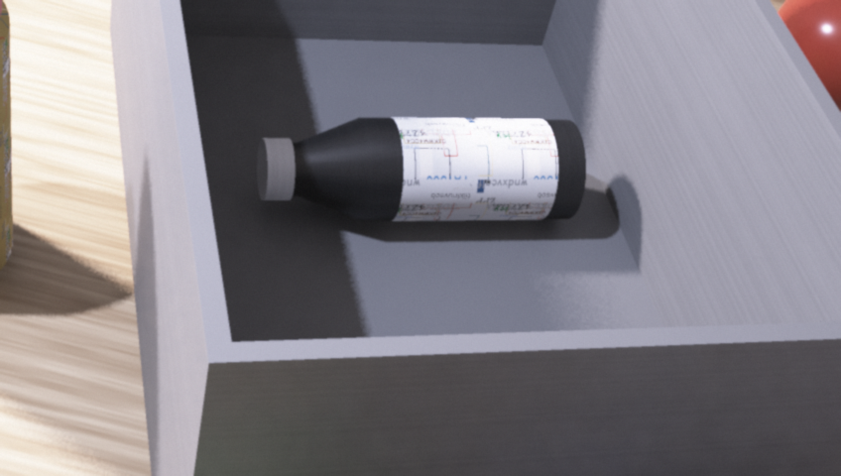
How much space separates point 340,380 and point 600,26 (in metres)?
0.39

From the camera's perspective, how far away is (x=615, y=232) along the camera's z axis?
0.73 meters

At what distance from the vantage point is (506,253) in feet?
2.29

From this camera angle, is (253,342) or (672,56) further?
(672,56)

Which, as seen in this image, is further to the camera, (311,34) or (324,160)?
(311,34)

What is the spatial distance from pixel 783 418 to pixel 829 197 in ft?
0.34

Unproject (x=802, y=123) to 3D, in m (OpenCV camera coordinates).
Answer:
(0.154, -0.046, 0.560)

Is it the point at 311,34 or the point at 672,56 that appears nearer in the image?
the point at 672,56

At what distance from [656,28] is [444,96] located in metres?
0.14

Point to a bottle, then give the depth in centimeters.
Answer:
[431,169], 66.7 centimeters

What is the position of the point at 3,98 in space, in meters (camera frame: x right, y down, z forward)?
(-0.168, -0.056, 0.561)

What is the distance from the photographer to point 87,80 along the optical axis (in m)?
0.73

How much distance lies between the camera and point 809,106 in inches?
21.85

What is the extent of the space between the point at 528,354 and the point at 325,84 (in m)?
0.37

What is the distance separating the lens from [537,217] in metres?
0.70

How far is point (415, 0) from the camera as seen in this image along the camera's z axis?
2.589ft

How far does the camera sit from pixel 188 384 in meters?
0.44

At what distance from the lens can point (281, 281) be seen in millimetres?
655
